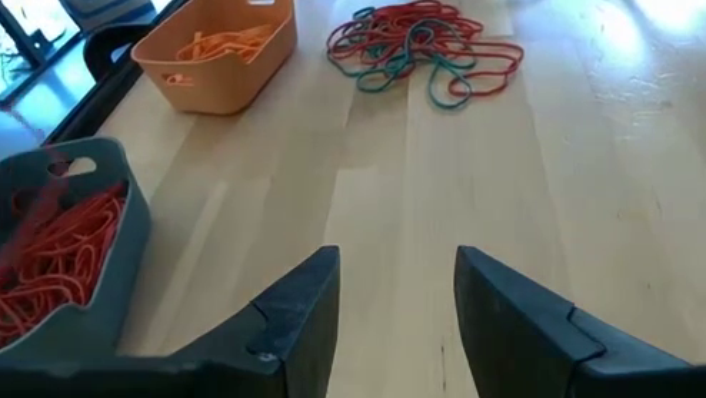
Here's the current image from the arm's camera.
How much space is there between your fingertips and the slate blue basket at (76,335) (centimetres)? Answer: The slate blue basket at (76,335) is located 19.6 centimetres from the end effector's fingertips.
How far forward, along the gripper's axis, is the orange basket at (209,86) from the tips of the jaws (centimetres)? Answer: The gripper's remaining advance to be level with the orange basket at (209,86) is 28.7 centimetres.
How far above or below the gripper's pointing line is the orange basket at (209,86) in the wrist camera image (centimetres)? Answer: The TCP, moving up or down in the tool frame to center on the orange basket at (209,86), needs to go 0.2 centimetres up.
The orange basket at (209,86) — left of the gripper or not? Reply YES or NO. Answer: YES
